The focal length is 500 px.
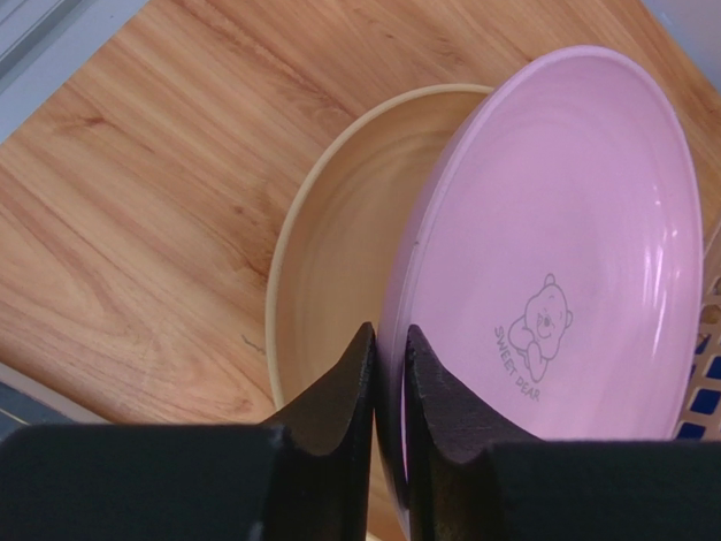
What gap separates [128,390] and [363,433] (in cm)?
15.1

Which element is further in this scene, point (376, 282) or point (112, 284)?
point (376, 282)

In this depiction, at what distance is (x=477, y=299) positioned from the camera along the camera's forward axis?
0.162 metres

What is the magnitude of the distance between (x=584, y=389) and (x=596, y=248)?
0.189 feet

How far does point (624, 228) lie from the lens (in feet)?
0.654

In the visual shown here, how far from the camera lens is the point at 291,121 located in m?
0.238

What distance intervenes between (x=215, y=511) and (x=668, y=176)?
22.0 cm

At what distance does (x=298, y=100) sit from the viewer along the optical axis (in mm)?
240

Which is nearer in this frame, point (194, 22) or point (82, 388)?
point (82, 388)

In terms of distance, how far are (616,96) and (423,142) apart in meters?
0.089

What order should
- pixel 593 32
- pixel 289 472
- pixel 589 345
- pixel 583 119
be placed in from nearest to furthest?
pixel 289 472
pixel 583 119
pixel 589 345
pixel 593 32

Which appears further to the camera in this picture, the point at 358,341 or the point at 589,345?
the point at 589,345

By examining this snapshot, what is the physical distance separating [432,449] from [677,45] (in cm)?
36.2

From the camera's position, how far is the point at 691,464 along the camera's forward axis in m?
0.031

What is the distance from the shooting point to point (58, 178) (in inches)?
8.27

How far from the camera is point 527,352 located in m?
0.177

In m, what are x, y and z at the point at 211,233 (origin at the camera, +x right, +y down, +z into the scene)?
(-0.066, -0.016, 0.225)

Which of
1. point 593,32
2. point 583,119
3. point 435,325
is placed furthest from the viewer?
point 593,32

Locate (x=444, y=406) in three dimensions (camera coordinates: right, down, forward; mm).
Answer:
(15, 24, 86)

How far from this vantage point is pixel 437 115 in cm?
22.9

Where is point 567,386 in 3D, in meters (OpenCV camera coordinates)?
(0.081, 0.046, 0.189)

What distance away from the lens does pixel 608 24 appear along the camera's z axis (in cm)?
29.7

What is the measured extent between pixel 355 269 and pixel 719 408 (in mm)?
193
